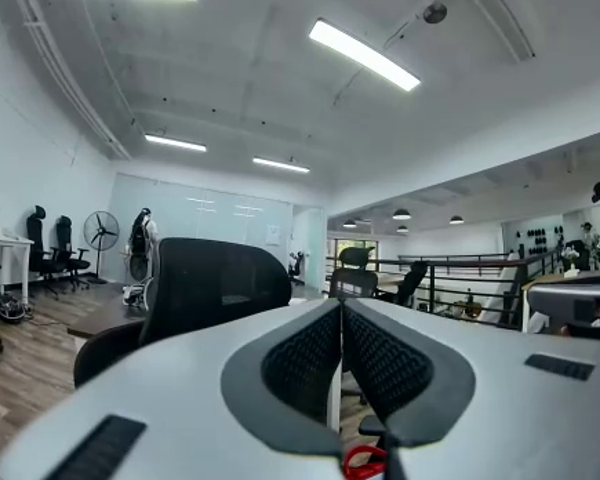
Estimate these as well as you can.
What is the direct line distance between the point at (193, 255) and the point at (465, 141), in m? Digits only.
3.20
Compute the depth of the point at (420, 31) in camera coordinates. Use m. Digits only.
1.37
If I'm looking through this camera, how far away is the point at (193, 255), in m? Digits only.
0.39
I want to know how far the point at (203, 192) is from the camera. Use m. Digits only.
4.76
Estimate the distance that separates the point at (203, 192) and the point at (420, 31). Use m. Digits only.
5.11
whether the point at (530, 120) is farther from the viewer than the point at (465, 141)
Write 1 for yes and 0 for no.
0
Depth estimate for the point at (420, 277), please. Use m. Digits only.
2.50
